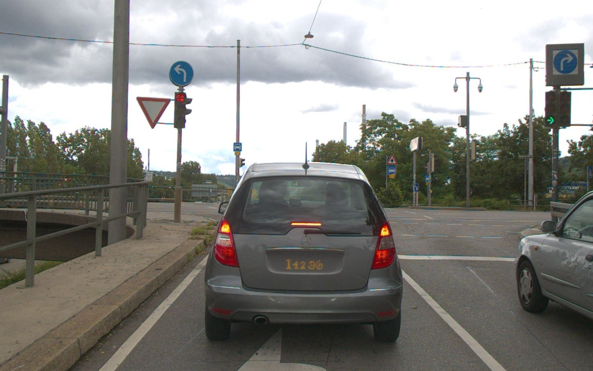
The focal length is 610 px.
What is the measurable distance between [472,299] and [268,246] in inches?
138

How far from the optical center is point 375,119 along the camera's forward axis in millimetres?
73609

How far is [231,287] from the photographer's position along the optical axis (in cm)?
508

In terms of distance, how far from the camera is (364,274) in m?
5.16

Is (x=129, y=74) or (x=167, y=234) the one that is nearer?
(x=129, y=74)

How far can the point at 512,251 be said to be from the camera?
12.5 meters

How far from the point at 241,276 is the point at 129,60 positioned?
7743 millimetres

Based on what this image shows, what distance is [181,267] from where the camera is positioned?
9.04 metres

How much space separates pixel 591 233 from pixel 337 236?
2551 millimetres

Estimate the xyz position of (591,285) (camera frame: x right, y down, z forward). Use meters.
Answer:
(2.68, 0.87, 5.48)

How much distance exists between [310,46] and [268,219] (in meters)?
32.6

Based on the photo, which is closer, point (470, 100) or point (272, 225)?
point (272, 225)

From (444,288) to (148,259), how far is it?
13.8 ft

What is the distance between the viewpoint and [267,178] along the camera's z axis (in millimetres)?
5188

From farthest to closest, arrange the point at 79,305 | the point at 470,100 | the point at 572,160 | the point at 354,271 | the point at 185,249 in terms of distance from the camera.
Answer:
1. the point at 572,160
2. the point at 470,100
3. the point at 185,249
4. the point at 79,305
5. the point at 354,271

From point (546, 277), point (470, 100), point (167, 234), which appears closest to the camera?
point (546, 277)

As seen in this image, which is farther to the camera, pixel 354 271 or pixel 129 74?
pixel 129 74

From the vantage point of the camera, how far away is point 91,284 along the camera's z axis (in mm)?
6992

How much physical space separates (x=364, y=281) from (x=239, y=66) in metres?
42.6

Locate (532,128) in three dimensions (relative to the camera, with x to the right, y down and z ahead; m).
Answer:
(18.60, -4.24, 47.45)

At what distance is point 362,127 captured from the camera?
76364 millimetres

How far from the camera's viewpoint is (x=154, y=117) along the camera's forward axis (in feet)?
49.5

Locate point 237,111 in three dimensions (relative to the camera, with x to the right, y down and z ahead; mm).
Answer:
(-4499, -5314, 46196)
